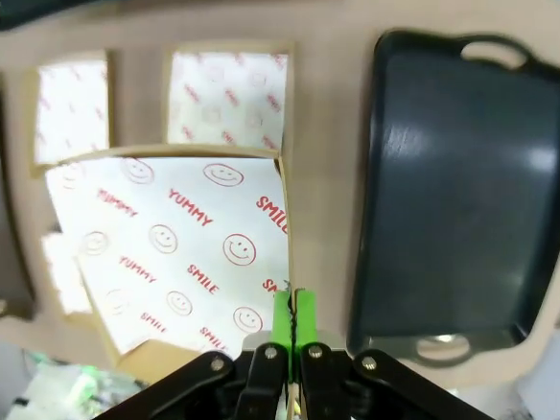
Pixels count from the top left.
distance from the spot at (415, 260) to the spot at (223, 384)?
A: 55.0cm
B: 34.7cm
B: 34.7cm
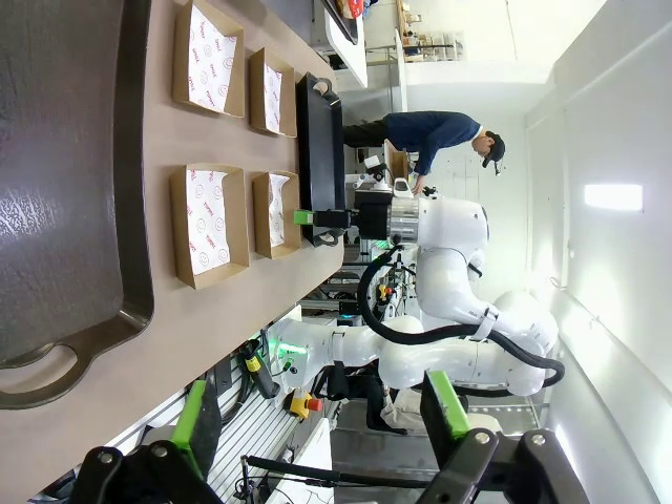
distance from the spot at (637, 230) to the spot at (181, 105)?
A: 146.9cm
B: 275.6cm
B: 275.6cm
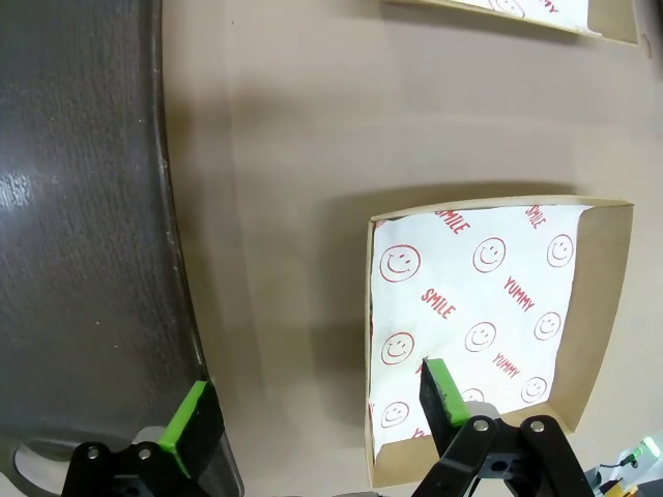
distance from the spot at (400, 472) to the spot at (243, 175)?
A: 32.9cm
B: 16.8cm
B: 16.8cm
